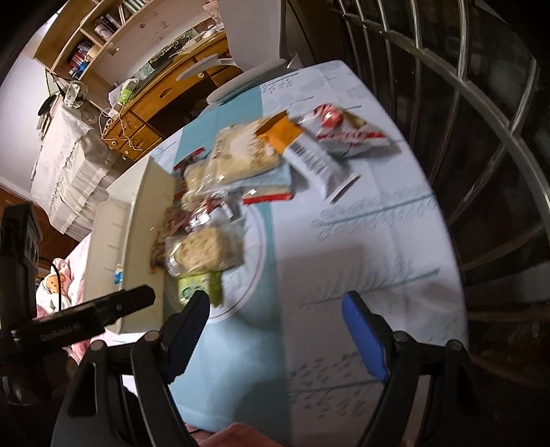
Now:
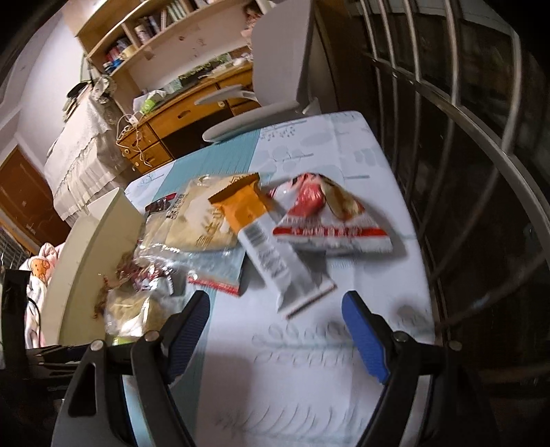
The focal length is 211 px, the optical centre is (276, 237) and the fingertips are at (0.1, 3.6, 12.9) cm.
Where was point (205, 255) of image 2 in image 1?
[255, 177]
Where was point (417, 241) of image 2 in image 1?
[406, 143]
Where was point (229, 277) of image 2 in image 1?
[283, 183]
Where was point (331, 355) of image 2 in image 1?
[372, 218]
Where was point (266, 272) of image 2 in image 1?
[311, 172]
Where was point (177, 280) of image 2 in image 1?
[231, 207]
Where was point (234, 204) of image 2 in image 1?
[276, 132]
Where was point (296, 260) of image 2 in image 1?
[330, 159]
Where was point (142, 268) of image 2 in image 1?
[192, 211]
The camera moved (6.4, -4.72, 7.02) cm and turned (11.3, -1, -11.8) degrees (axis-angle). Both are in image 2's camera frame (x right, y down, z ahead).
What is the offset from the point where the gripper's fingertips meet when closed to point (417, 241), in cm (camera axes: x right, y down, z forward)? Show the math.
Match in image 1: (406, 143)
Lens distortion: too large to triangulate
Depth by eye: about 16.9 cm
Right of the camera: about 13.5 cm
Down from the camera: about 0.4 cm
Offset = (right, down, depth) - fingertips = (13.5, 0.4, 16.9) - (0.1, 3.6, 12.9) = (13.4, -3.2, 4.0) cm
Between the fingers? no
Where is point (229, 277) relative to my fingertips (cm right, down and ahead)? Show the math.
Match in image 1: (283, 183)
Lens distortion: small
Corrected for the turn = (283, 183) rotated by (-11.3, 1, 11.8) degrees = (293, 228)
Disparity in x = 293 - 229 = 64 px
Pixels from centre = 293 - 276 = 17 px
Depth = (focal length * move right - pixels from centre * move ahead) / disparity = (211 * 6.4 - 17 * 7.02) / 64 = (1350.4 - 119.34) / 64 = 1231.06 / 64 = 19.2 cm
Right of the camera: about -4.4 cm
Down from the camera: about 3.8 cm
Offset = (right, down, depth) - fingertips = (-4.4, 3.8, 19.2) - (0.1, 3.6, 12.9) = (-4.5, 0.2, 6.3) cm
Between the fingers? no
